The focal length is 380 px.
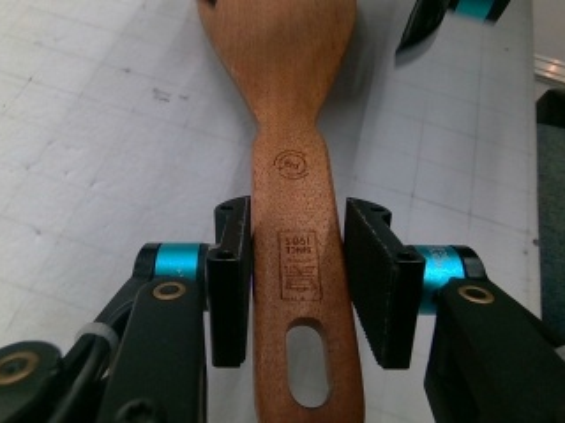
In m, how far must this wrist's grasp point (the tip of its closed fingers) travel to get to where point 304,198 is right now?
0.019

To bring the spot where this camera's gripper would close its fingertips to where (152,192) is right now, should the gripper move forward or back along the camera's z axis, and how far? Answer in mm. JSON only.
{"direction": "forward", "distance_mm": 28}

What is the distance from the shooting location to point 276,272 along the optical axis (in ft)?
0.287

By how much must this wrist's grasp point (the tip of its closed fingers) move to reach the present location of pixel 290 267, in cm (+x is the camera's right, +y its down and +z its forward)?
(-0.2, 0.6, -2.6)

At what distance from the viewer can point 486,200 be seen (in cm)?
16.0

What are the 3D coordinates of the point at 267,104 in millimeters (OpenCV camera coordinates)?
(-5, -34, 123)

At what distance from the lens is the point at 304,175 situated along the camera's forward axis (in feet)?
0.336

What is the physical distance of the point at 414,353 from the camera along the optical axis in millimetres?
127

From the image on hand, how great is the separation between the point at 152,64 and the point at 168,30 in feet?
0.073

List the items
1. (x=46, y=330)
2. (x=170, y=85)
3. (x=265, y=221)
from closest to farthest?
(x=265, y=221) → (x=46, y=330) → (x=170, y=85)

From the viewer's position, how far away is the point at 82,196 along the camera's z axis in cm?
13.7

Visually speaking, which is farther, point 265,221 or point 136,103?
point 136,103

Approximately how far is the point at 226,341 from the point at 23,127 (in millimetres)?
131

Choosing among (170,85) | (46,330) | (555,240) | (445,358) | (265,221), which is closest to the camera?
(445,358)

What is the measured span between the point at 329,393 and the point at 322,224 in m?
0.038

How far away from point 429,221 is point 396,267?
0.091m

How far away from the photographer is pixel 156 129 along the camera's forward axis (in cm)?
15.3

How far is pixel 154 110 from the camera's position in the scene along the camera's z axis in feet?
0.516

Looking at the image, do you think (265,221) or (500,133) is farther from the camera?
(500,133)

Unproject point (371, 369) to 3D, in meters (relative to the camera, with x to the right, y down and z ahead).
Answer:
(0.029, 0.051, 0.126)

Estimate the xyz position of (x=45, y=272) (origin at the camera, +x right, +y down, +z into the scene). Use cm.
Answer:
(-8.0, 2.1, 12.4)

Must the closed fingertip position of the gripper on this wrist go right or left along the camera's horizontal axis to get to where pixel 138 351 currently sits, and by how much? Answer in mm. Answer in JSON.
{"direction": "left", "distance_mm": 24}

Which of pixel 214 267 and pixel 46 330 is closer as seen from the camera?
pixel 214 267

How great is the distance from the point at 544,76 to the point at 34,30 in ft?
4.554

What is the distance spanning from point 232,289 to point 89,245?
0.083m

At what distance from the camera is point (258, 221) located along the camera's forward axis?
0.311 feet

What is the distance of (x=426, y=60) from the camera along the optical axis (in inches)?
7.47
